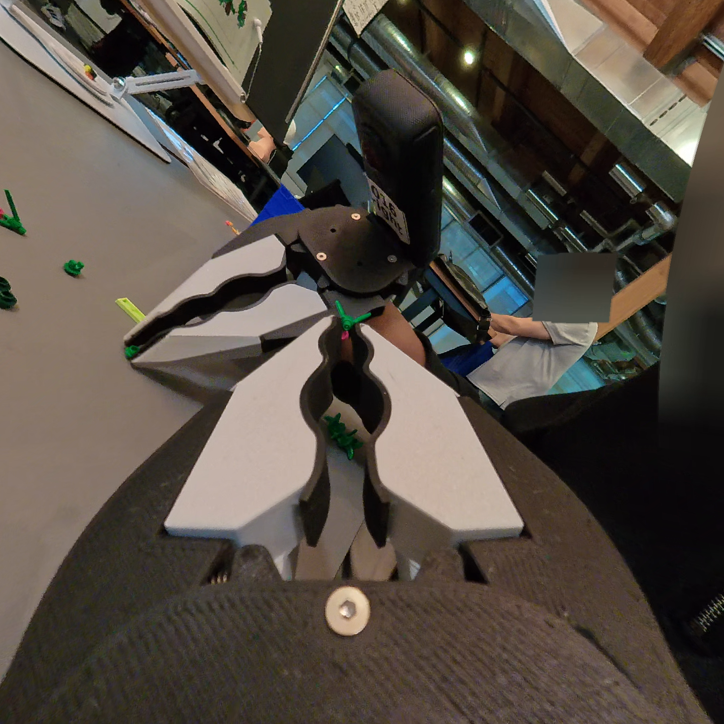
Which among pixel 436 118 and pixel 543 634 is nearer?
pixel 543 634

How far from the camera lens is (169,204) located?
1.332 ft

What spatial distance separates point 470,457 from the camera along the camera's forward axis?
7.9 centimetres

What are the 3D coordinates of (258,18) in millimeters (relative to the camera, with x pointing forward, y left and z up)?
(477, 136, 451)

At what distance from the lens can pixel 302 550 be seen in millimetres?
197

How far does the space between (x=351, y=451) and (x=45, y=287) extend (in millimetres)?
247

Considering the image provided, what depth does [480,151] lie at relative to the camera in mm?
4791

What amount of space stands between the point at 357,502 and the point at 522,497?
24.0cm

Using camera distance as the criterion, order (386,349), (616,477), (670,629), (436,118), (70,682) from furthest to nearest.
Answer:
(670,629) → (616,477) → (436,118) → (386,349) → (70,682)

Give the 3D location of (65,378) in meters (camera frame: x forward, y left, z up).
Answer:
(0.148, 0.121, -0.006)

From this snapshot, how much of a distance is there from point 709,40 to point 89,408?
12.766ft

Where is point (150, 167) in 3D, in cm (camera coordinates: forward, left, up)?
(44.4, 25.9, 23.9)

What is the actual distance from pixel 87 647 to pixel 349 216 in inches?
9.04

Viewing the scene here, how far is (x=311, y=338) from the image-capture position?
0.12 m

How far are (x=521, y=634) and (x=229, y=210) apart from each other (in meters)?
0.74

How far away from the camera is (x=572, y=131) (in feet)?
12.65

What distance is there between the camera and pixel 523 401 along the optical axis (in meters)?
0.42

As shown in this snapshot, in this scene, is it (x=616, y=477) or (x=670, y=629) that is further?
(x=670, y=629)

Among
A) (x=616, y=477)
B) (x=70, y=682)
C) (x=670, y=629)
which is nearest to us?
(x=70, y=682)

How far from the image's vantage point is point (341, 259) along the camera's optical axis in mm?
216

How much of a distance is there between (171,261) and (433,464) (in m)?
0.31

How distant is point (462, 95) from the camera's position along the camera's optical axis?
4.65 m

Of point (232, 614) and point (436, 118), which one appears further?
point (436, 118)
